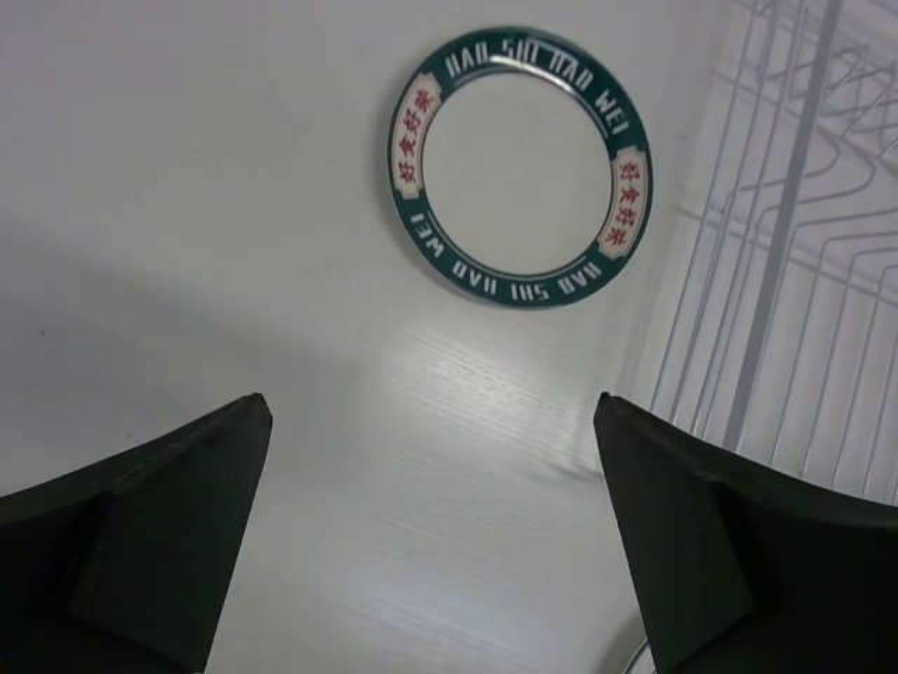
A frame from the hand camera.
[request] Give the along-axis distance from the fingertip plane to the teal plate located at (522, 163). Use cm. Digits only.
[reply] 23.5
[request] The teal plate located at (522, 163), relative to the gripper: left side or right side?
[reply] right
